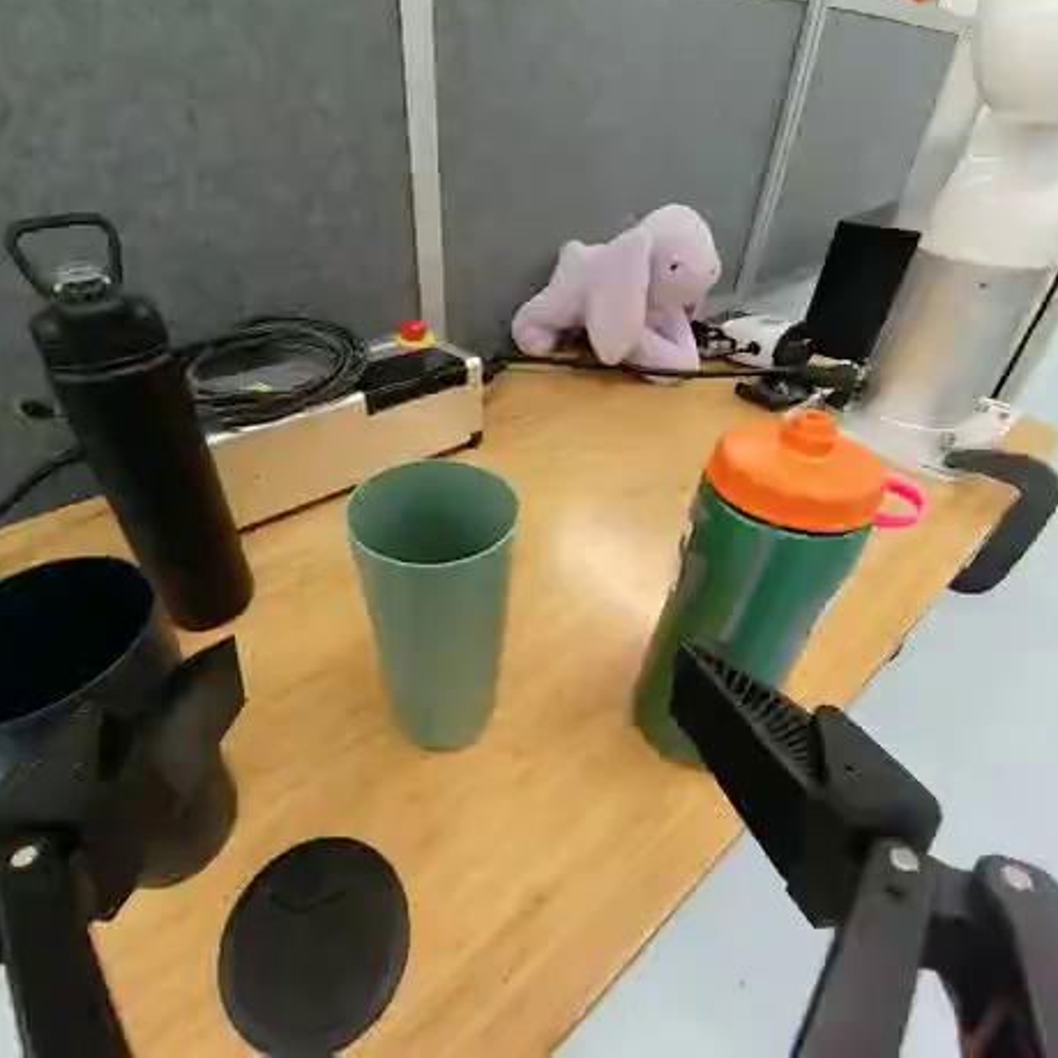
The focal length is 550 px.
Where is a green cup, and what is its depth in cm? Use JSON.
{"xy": [429, 526], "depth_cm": 33.0}
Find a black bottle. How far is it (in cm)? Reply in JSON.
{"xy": [102, 337], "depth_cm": 30.1}
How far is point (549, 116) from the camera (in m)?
0.728
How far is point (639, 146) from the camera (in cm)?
85.4
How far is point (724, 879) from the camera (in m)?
0.885
